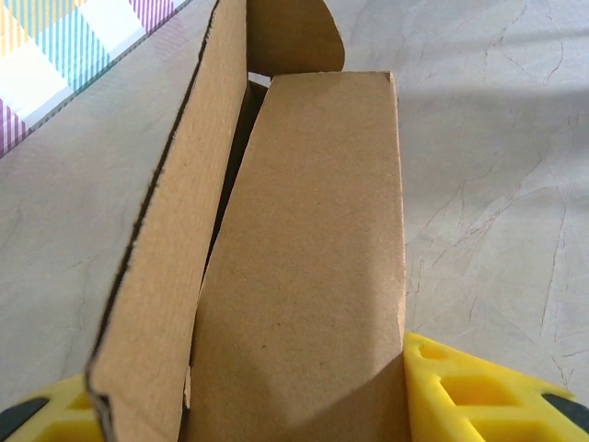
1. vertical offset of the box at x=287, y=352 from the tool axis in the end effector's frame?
About 15 millimetres up.
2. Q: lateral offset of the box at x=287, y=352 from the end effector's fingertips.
Just about 1 millimetre left.
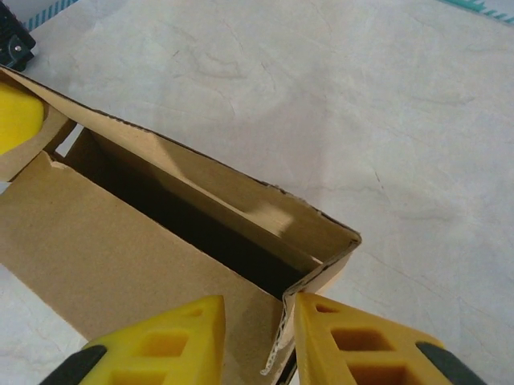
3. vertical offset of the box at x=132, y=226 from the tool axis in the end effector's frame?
About 4 millimetres up.
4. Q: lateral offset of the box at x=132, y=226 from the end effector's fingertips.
Just about 50 millimetres left.
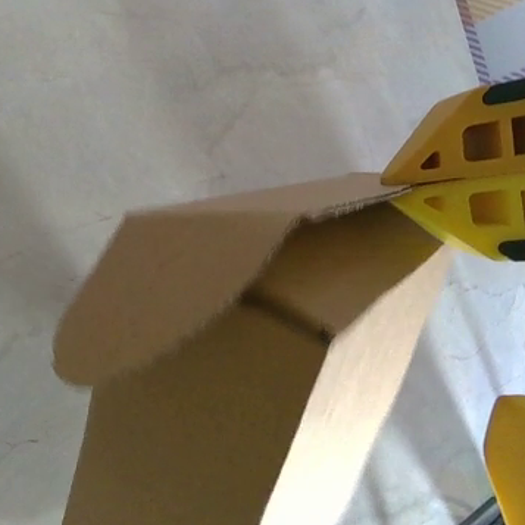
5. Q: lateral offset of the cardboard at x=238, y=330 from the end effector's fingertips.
Just about 6 millimetres right.
